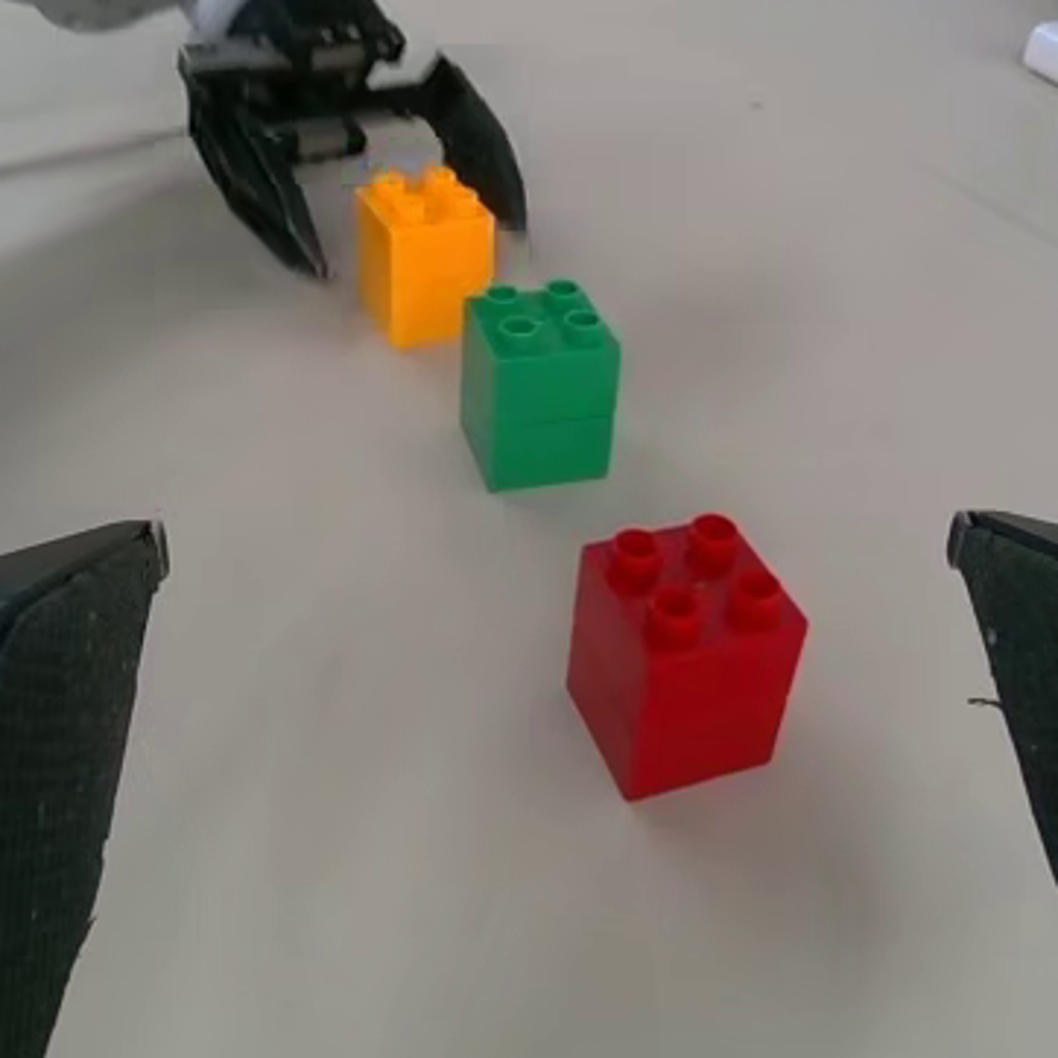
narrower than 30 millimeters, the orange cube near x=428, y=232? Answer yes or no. No.
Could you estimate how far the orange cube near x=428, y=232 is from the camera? Depth: 321 millimeters.
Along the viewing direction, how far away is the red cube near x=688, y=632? That's 192 millimeters.
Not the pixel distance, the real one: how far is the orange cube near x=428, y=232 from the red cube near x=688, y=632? It's about 167 millimeters.
